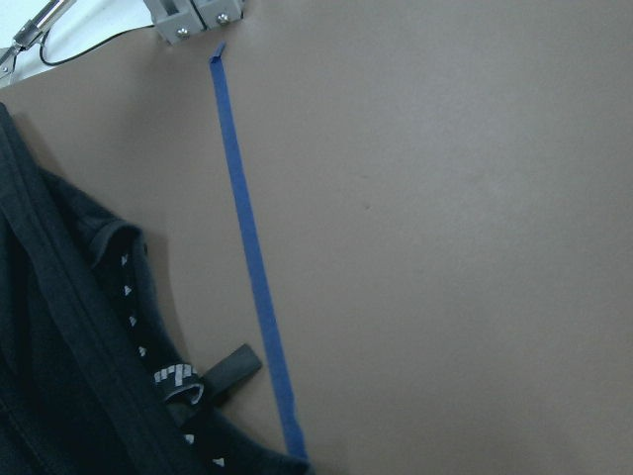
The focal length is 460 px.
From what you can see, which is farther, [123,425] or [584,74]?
[584,74]

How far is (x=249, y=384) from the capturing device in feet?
0.810

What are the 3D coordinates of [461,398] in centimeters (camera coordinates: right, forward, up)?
(7.0, 22.2, -7.9)

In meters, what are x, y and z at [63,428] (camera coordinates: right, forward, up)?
(-0.141, 0.253, -0.107)

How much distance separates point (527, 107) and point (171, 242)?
23.7 centimetres

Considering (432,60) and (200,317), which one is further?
(432,60)

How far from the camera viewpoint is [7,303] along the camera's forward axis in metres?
0.297

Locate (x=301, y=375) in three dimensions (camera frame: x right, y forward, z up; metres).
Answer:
(-0.009, 0.243, -0.074)

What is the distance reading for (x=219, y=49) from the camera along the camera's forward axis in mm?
347

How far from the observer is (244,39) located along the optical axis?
35.0cm

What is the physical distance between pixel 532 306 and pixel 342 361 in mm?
101

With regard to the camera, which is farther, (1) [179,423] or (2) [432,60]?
(2) [432,60]

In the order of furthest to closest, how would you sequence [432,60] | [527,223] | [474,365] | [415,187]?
[432,60] > [415,187] > [527,223] > [474,365]

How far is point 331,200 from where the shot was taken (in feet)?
0.922

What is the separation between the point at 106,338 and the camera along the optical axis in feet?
0.866

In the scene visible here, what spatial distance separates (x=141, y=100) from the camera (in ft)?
1.143

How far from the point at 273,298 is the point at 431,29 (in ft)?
0.706

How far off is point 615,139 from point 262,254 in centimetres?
21.4

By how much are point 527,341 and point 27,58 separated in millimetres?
621

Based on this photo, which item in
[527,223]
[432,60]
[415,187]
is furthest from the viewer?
[432,60]

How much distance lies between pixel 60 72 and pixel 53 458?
0.299m

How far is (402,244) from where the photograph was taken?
0.855 ft

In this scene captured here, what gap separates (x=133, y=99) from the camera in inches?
13.81
